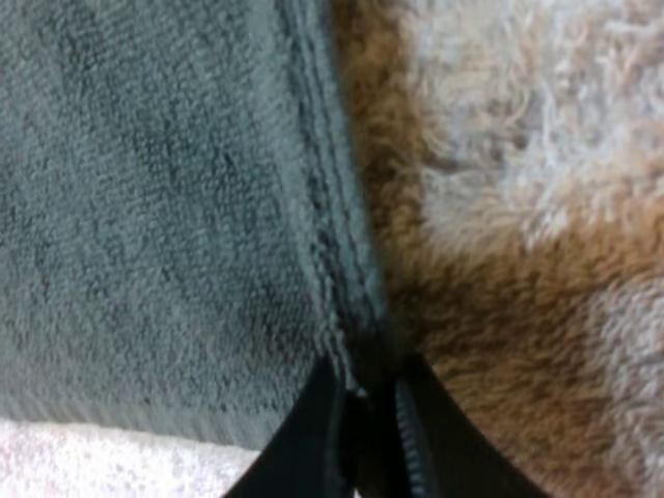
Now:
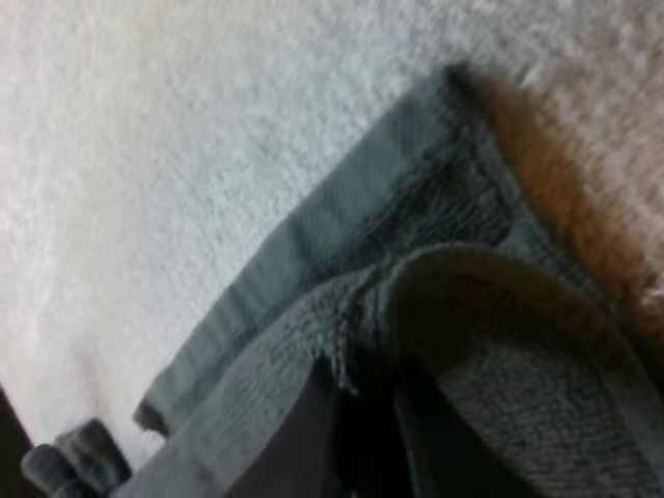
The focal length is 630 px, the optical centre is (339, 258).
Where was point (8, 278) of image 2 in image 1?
out of view
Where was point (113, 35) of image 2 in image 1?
out of view
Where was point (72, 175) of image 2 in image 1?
out of view
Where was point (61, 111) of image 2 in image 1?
out of view
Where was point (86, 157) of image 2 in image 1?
out of view
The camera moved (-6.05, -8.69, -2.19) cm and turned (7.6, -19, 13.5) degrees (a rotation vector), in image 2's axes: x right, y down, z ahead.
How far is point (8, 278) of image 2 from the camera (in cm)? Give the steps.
In image 1: out of view, so can't triangulate
Estimated depth ≈ 47.8 cm
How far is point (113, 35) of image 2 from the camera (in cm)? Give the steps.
In image 1: out of view, so can't triangulate
Estimated depth ≈ 26.4 cm
